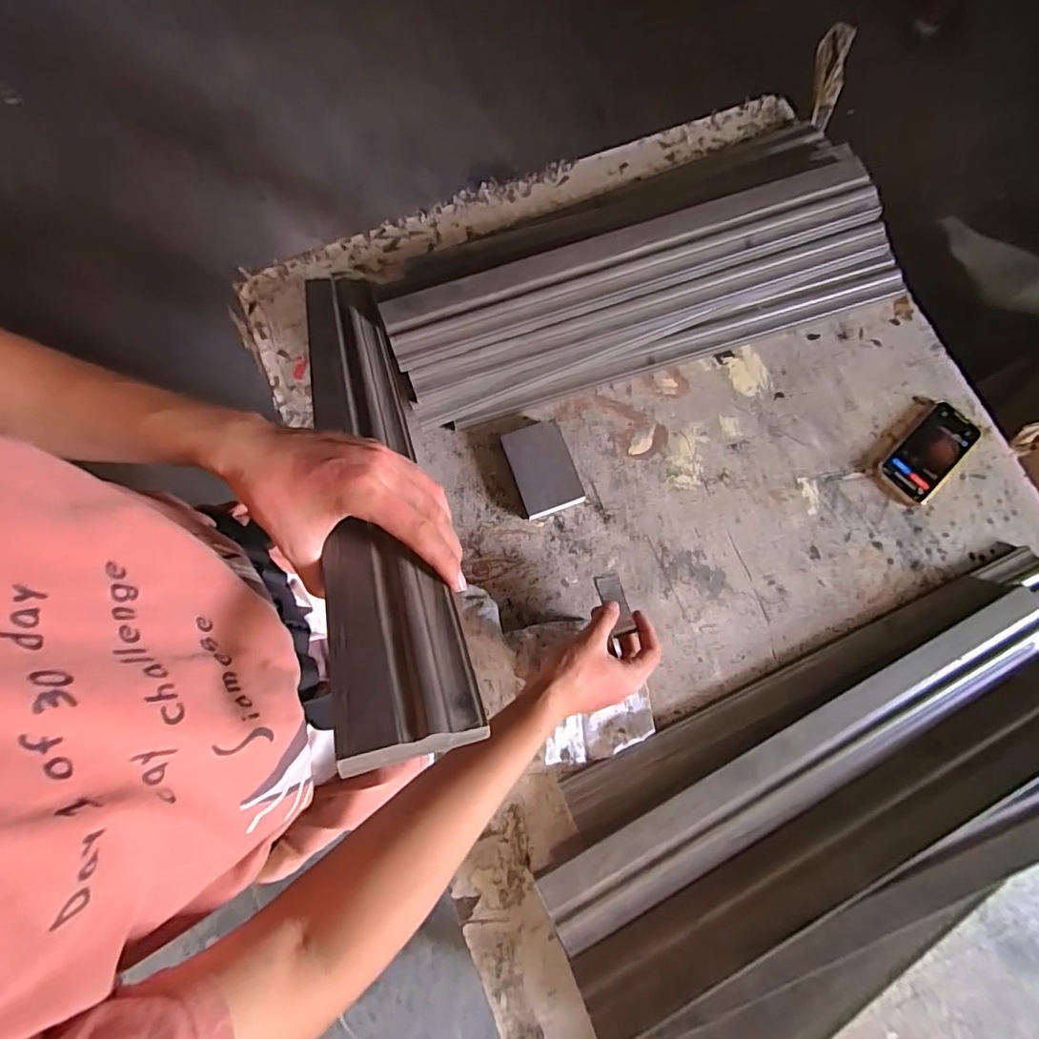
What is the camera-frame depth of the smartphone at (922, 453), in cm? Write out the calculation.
Edges: (963, 414), (893, 492)
Physical size across the view ≈ 12.5 cm
Size in pixels = sqrt((963 - 893)^2 + (492 - 414)^2) = 105 px
Focal length ≈ 540 px
Distance = focal length * physical size / size in pixels = 540 * 12.5 / 105 = 64.3 cm
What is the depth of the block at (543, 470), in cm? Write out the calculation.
Edges: (525, 426), (557, 512)
Physical size across the view ≈ 10.5 cm
Size in pixels = sqrt((557 - 525)^2 + (512 - 426)^2) = 92 px
Distance = focal length * physical size / size in pixels = 540 * 10.5 / 92 = 61.6 cm
